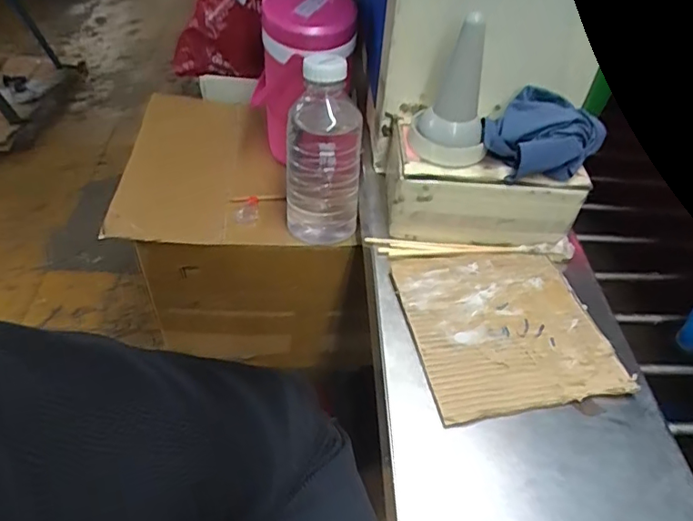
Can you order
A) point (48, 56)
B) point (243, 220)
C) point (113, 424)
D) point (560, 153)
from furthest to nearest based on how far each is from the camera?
point (48, 56)
point (243, 220)
point (560, 153)
point (113, 424)

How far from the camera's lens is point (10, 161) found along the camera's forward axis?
72.28 inches

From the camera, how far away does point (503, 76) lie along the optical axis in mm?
677

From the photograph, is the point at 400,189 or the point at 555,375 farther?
the point at 400,189

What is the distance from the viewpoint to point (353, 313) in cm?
82.2

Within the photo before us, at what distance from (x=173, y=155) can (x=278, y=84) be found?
0.241m

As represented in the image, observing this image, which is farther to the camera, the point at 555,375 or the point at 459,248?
the point at 459,248

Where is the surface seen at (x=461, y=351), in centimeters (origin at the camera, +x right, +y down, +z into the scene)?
(10.4, 8.2, 48.8)

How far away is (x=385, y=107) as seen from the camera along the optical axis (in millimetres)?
631

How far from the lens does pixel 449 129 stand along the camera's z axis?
1.808 feet

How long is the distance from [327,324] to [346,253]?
0.163 metres

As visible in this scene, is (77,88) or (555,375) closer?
(555,375)

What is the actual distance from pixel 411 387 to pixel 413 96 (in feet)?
1.088

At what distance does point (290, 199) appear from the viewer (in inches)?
28.05

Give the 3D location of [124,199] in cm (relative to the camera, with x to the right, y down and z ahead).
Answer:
(-31.8, -8.6, 77.3)

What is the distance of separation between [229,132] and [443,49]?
0.463 meters

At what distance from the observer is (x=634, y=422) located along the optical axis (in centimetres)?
45.6

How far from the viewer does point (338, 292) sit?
2.562ft

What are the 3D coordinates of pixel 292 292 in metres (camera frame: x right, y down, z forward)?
(-0.077, 0.046, 0.771)

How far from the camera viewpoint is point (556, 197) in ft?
1.807

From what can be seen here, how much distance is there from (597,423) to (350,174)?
369 mm

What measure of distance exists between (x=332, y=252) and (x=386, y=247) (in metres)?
0.142

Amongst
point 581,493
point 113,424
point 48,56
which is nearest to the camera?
point 113,424
